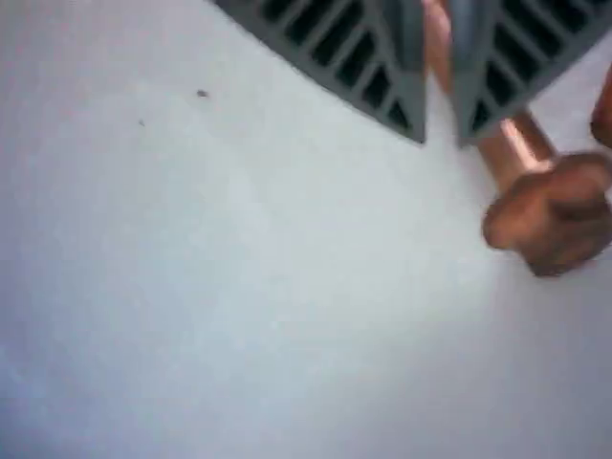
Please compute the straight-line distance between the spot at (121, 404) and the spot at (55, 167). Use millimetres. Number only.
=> 101
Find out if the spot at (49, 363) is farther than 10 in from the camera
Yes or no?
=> No.
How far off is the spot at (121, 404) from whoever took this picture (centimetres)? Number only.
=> 18
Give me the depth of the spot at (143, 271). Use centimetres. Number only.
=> 17
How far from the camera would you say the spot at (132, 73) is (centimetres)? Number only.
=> 15
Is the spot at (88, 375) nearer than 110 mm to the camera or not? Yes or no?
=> No.
